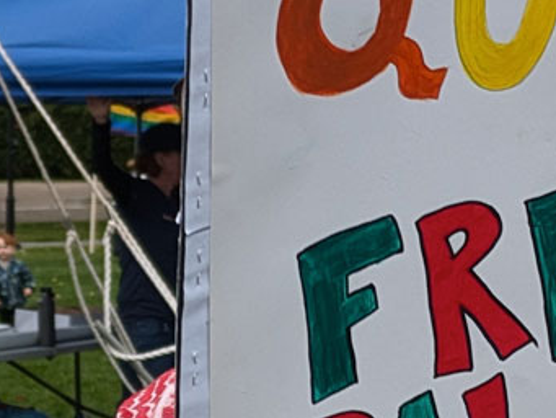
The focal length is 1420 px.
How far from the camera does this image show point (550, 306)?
4.35 feet

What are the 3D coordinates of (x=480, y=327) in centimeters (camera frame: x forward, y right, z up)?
(130, 19, -11)

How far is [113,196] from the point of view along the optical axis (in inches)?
258

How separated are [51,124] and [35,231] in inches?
747

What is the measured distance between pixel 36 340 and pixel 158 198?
1.13 metres

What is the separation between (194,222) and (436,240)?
237 millimetres

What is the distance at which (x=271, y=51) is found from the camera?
3.87 ft

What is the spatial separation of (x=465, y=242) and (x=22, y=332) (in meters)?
6.16

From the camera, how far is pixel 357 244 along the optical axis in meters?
1.25

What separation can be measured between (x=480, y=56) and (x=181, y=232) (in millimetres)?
321

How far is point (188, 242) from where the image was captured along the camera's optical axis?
1161mm

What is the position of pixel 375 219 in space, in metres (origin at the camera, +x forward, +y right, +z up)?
(1.25, 0.09, -0.01)

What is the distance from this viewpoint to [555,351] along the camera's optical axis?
4.37ft

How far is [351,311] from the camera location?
1243mm

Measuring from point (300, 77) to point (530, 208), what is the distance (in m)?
0.26

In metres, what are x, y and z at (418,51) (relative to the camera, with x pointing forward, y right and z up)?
(1.25, 0.12, 0.14)

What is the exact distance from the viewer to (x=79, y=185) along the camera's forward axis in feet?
92.3

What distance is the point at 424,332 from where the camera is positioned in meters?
1.28
